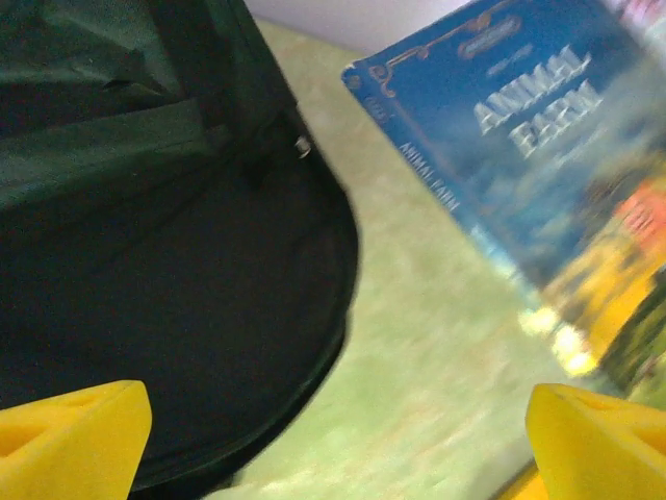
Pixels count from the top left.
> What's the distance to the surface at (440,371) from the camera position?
Judging by eye, the surface at (440,371) is 0.406 m from the camera.
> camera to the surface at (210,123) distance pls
From where the picture was taken, the surface at (210,123) is about 0.283 m away.
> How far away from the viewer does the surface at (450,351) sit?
Seen from the camera, the surface at (450,351) lies at a depth of 0.422 m.
